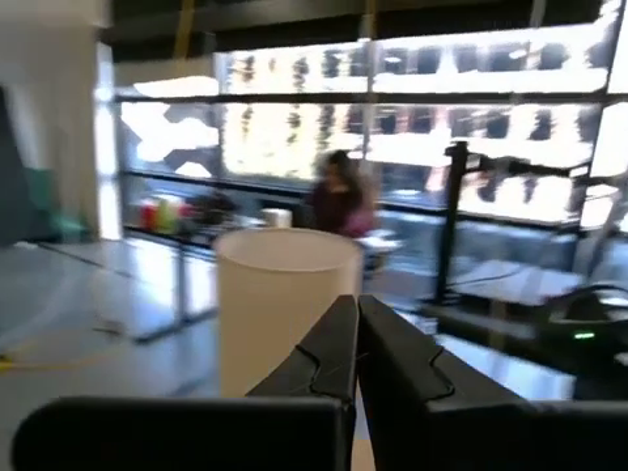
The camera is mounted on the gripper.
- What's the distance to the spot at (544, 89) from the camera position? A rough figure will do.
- 2.8 m.
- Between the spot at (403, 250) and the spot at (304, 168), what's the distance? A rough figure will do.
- 1.1 m.
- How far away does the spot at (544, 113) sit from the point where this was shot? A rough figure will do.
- 2.9 m.
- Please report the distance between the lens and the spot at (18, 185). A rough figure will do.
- 4.3 m.
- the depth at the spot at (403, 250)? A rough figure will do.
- 3.5 m.
